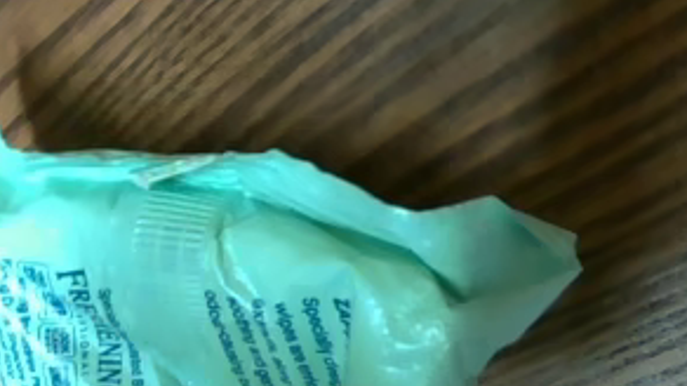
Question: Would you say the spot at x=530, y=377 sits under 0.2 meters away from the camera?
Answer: yes

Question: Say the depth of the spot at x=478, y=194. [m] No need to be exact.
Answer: The spot at x=478, y=194 sits about 0.09 meters away.

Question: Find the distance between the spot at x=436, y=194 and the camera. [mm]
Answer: Approximately 96 millimeters.

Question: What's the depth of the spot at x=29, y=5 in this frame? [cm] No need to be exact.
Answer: About 11 centimeters.

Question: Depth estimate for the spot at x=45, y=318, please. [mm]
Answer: Maybe 102 millimeters.

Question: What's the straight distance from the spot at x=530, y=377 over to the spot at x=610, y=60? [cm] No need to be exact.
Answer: It comes to 4 centimeters.

